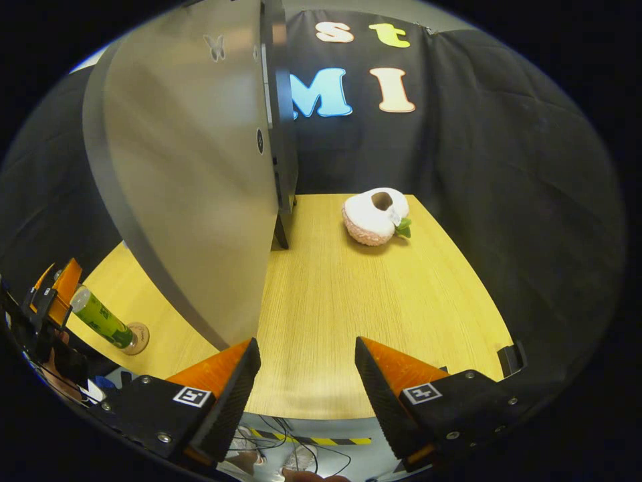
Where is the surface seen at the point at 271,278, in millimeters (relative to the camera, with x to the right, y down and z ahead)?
(-103, 87, 426)

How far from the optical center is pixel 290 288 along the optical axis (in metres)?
0.403

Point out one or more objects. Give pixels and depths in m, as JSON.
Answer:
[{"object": "plush slipper", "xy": [374, 215], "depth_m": 0.449}]

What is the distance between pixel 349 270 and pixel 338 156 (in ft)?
1.974

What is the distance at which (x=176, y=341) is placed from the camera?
278 mm

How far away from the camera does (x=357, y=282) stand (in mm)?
409

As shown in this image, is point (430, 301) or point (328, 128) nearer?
point (430, 301)

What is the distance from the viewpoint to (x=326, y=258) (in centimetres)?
47.1

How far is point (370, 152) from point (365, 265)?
0.608 meters

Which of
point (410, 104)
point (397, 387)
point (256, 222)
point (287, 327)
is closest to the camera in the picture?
point (397, 387)

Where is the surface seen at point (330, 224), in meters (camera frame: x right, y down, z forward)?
(0.025, -0.051, 0.581)

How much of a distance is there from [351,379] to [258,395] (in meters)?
0.139

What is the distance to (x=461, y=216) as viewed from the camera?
745mm

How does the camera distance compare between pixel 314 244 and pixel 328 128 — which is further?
pixel 328 128

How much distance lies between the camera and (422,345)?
282 mm

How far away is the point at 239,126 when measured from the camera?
0.192 meters

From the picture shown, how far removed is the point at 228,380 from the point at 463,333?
1.264 ft

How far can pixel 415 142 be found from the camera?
76.3 cm
